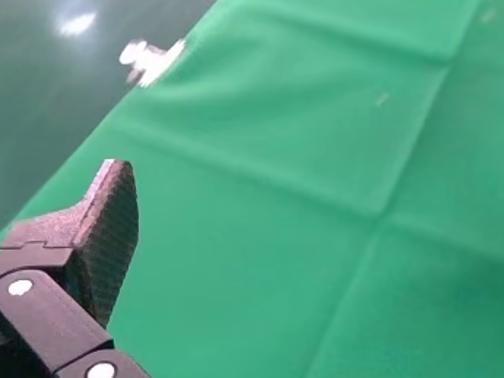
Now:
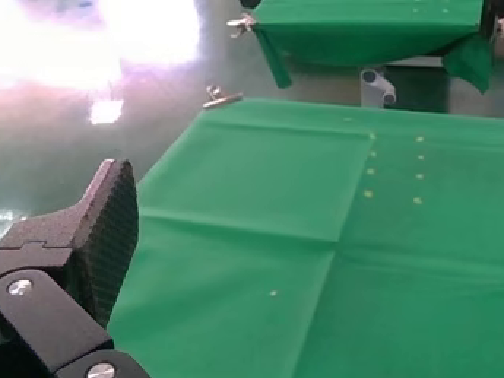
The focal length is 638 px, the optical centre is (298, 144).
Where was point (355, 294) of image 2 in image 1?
[467, 114]
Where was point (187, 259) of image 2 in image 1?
[294, 55]
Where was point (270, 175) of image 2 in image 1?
out of view
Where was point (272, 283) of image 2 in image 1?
[381, 91]
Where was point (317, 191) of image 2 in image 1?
[433, 6]
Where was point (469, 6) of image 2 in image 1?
out of view
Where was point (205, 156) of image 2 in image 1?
out of view
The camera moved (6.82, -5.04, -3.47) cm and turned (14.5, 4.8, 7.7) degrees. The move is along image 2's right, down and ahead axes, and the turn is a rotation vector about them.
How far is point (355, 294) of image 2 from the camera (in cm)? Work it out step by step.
Match in image 1: (467, 114)
Lens distortion: small
Corrected for the turn = (467, 114) rotated by (-14.5, -4.8, -7.7) degrees = (418, 257)
Shift in x = 418 - 355 = 63 px
Pixels from centre = 418 - 298 = 120 px
Depth = (focal length * move right - pixels from centre * move ahead) / shift = (638 * 6.82 - 120 * (-3.47)) / 63 = (4351.16 - (-416.4)) / 63 = 4767.56 / 63 = 75.7 cm
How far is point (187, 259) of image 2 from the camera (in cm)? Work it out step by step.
Match in image 1: (294, 55)
Lens distortion: small
Corrected for the turn = (294, 55) rotated by (-14.5, -4.8, -7.7) degrees = (239, 222)
Shift in x = 239 - 187 = 52 px
Pixels from centre = 239 - 298 = -59 px
Depth = (focal length * move right - pixels from centre * move ahead) / shift = (638 * 6.82 - (-59) * (-3.47)) / 52 = (4351.16 - 204.73) / 52 = 4146.43 / 52 = 79.7 cm
